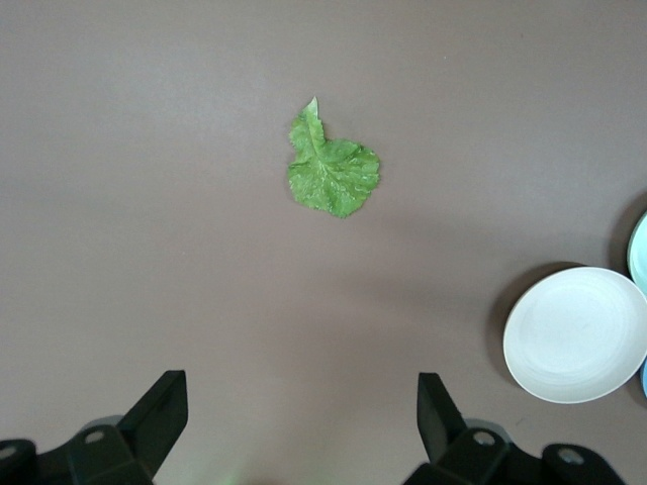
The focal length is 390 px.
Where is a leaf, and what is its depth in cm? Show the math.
Pixel: (334, 176)
Edges: (290, 135), (362, 203)
Span in pixels = √((362 - 290)² + (203 - 135)²) = 99 px
True span ≈ 14.3 cm
Depth = focal length · true span / span in pixels = 390 · 14.3 / 99 = 56.3 cm
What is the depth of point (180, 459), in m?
0.684
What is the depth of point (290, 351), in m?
0.636
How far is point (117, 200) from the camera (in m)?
0.588
